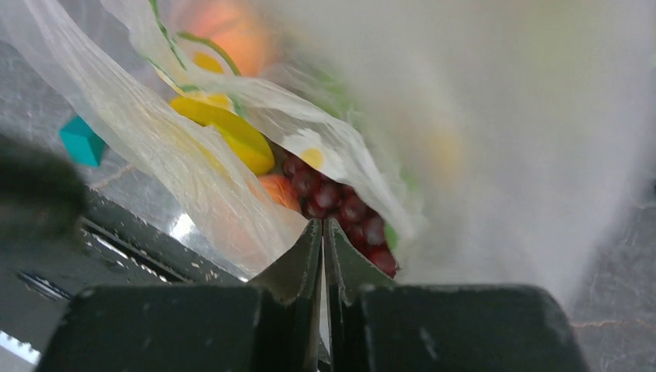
Question: Range to the surface at (440,239)? I need it in m.
Answer: around 0.306 m

Question: How far is the surface at (445,78) from where the picture was taken? I need it in m.
Answer: around 0.309 m

Question: How far into the scene is the surface at (178,248), counting from the camera? I need it in m.
Answer: around 0.308 m

Question: What is the depth value of the surface at (485,224)? I need it in m.
Answer: around 0.313 m

Question: Estimate the camera's range to the surface at (429,198). I need it in m.
Answer: around 0.308 m

Question: Could you check if the surface at (104,217) is closer to the camera than 0.71 m? True or false?
Answer: true

Question: What is the depth value of the surface at (456,191)? I need it in m.
Answer: around 0.311 m

